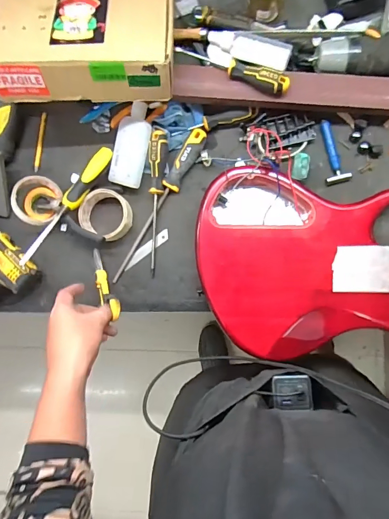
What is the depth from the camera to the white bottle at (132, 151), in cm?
63.7
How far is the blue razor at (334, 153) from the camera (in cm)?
63.3
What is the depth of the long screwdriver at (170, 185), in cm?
65.1
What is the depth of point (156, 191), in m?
0.632
